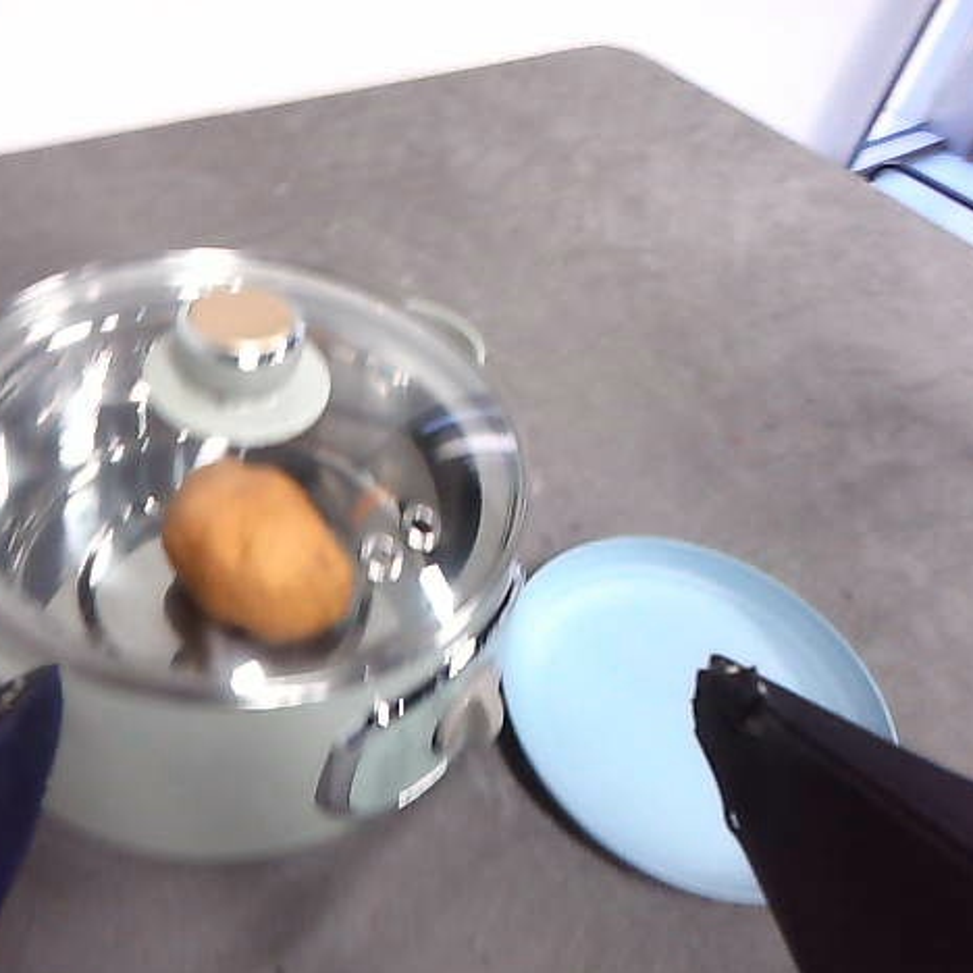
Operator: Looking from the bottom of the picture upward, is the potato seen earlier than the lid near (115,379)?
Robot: yes
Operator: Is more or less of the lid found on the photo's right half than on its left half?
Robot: less
